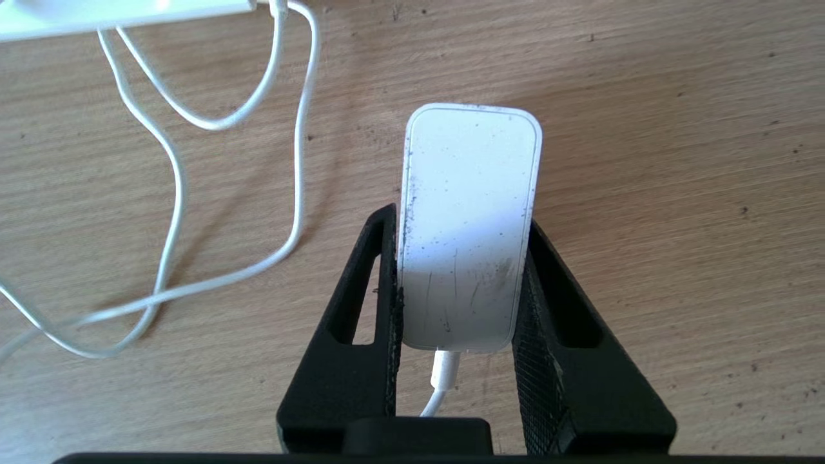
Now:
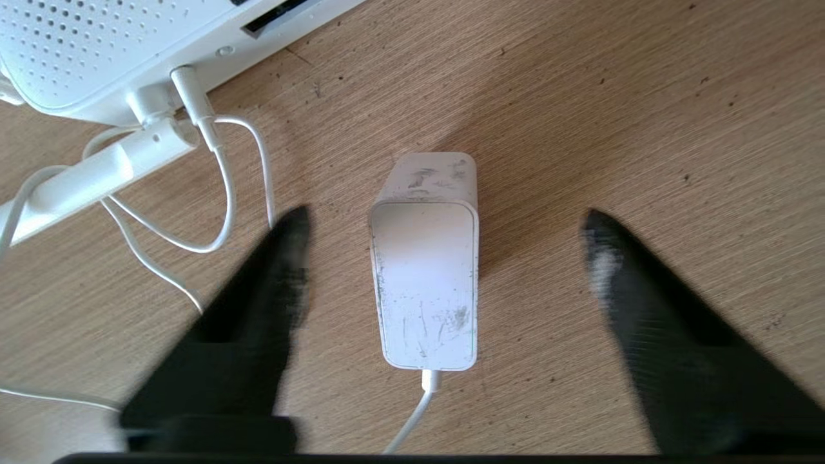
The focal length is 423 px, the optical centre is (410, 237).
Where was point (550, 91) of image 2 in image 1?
[628, 87]
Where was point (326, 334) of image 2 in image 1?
[316, 278]
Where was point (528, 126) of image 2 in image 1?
[601, 114]
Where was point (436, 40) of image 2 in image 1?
[531, 6]
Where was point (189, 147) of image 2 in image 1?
[248, 5]
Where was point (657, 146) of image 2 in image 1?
[720, 171]
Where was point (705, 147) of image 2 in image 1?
[766, 185]
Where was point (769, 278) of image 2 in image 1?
[813, 339]
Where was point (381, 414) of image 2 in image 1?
hidden
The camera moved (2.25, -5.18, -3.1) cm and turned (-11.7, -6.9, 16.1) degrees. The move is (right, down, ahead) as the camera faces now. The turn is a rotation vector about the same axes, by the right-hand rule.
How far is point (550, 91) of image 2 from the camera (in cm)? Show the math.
In image 1: (628, 87)
Lens distortion: small
Corrected for the turn = (628, 87) rotated by (11.7, 6.9, -16.1) degrees = (654, -111)
Disparity in y = -111 − 91 = -202 px
Pixels from centre = -111 − 237 = -348 px
Depth = (focal length × move down − pixels from centre × move ahead) ÷ disparity = (423 × (-5.18) − (-348) × (-3.1)) ÷ (-202) = (-2191.14 − 1078.8) ÷ (-202) = -3269.94 ÷ (-202) = 16.2 cm
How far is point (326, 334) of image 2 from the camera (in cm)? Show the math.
In image 1: (316, 278)
Lens distortion: small
Corrected for the turn = (316, 278) rotated by (11.7, 6.9, -16.1) degrees = (371, 209)
Disparity in y = 209 − 334 = -125 px
Pixels from centre = 209 − 237 = -28 px
Depth = (focal length × move down − pixels from centre × move ahead) ÷ disparity = (423 × (-5.18) − (-28) × (-3.1)) ÷ (-125) = (-2191.14 − 86.8) ÷ (-125) = -2277.94 ÷ (-125) = 18.2 cm
